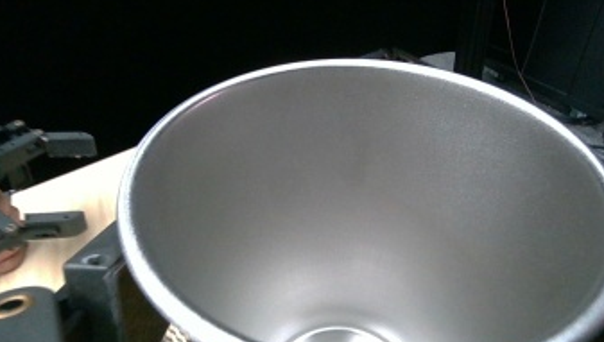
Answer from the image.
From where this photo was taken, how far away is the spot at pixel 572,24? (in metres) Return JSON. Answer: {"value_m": 1.26}
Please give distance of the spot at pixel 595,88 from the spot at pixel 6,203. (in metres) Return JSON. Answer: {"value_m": 1.62}
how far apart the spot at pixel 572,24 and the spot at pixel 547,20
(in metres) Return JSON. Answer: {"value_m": 0.08}
